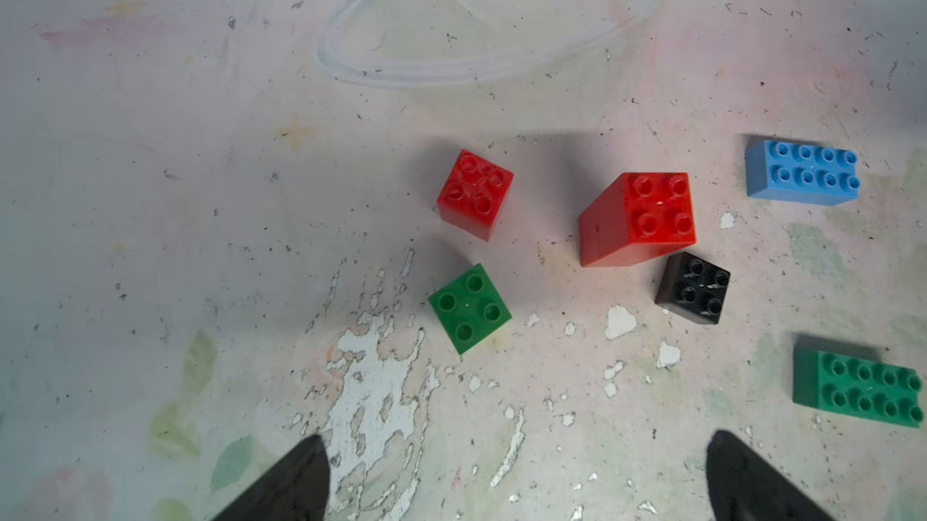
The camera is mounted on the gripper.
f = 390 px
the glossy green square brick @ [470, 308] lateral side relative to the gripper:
left
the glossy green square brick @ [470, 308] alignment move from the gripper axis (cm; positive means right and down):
[-2, 4]
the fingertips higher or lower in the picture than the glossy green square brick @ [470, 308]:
lower
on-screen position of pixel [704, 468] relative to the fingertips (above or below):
below
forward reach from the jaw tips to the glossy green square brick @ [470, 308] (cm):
9
